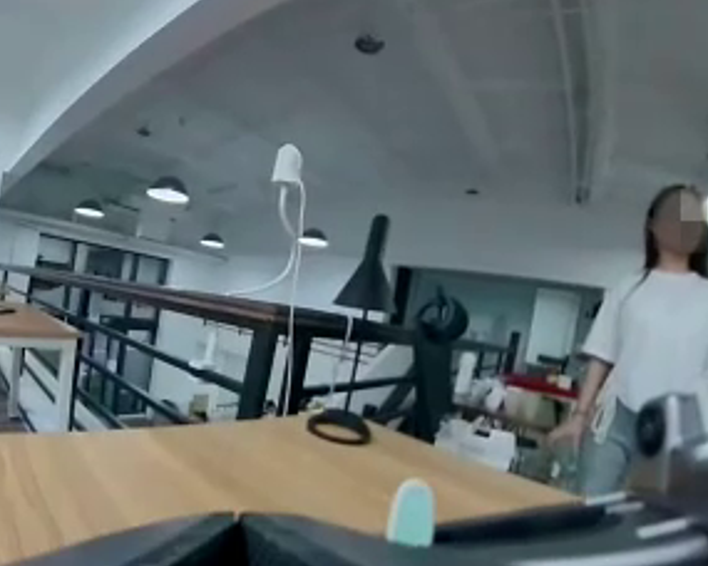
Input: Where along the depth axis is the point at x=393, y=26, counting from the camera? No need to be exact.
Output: The camera is 2.8 m from the point at x=393, y=26.
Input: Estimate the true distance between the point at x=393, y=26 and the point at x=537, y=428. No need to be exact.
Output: Just about 2.9 m.
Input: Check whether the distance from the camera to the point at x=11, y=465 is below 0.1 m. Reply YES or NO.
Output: NO
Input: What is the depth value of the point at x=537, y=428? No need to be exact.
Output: Approximately 1.5 m.
